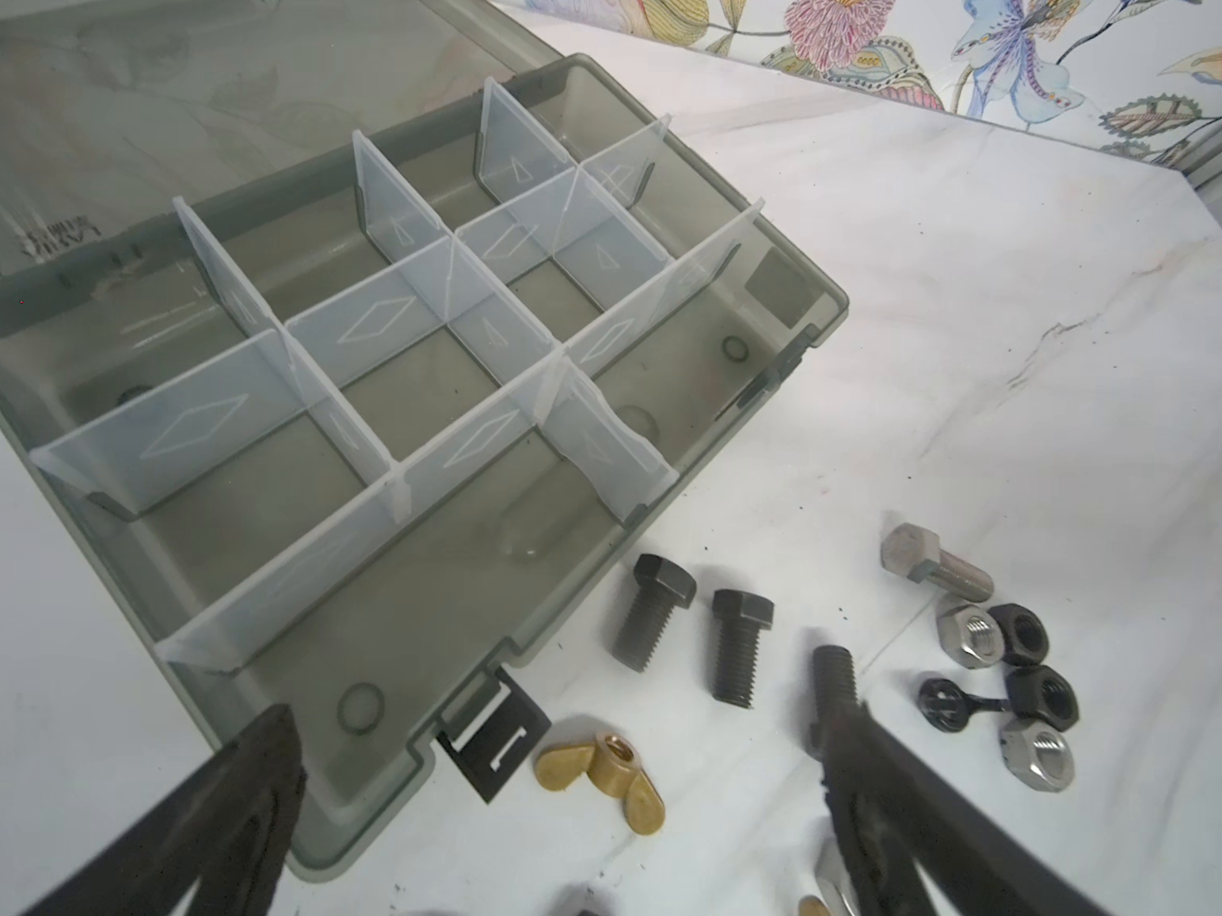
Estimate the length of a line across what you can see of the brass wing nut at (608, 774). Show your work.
Real span ≈ 4.4 cm
Edges: (553, 748), (662, 801)
Span in pixels = √((662 - 553)² + (801 - 748)²) = 121 px
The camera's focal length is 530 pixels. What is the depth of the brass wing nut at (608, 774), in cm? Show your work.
Depth = focal length × real span / span in pixels = 530 × 4.4 / 121 = 19.3 cm
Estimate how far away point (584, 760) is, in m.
0.189
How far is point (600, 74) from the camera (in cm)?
29.3
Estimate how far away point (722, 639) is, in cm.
21.9
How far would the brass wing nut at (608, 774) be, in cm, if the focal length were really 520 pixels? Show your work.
Depth = focal length × real span / span in pixels = 520 × 4.4 / 121 = 18.9 cm
